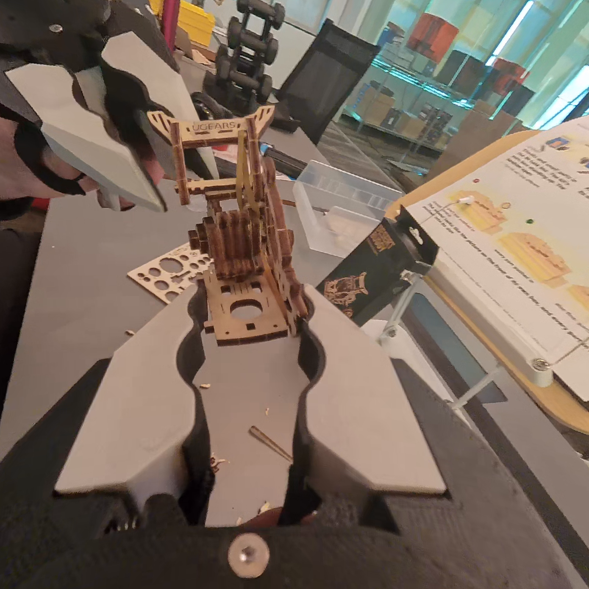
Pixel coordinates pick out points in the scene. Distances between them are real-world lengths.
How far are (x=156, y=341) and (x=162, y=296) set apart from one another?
0.360 metres

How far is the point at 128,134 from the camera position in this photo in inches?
7.97

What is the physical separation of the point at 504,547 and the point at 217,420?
31.8 centimetres

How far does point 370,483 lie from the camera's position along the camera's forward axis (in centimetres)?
6.3

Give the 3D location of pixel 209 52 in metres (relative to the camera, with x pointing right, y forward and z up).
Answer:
(-0.398, 1.570, 1.064)

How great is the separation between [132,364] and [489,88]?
6287mm

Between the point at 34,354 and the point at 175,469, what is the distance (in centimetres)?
33.2

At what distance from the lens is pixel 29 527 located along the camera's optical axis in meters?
0.048

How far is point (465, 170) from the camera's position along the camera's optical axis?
49.2 centimetres

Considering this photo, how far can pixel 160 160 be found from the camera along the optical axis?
199 millimetres

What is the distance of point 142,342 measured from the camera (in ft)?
0.302

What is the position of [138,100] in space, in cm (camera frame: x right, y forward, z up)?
(-8.4, 17.8, 10.1)

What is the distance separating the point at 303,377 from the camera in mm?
435

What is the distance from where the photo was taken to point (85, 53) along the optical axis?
181mm

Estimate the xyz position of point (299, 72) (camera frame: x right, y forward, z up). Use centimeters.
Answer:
(-0.3, 173.9, 104.9)

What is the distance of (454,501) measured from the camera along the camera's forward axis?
62mm

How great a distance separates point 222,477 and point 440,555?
0.958ft

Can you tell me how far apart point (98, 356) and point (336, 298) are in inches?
11.53
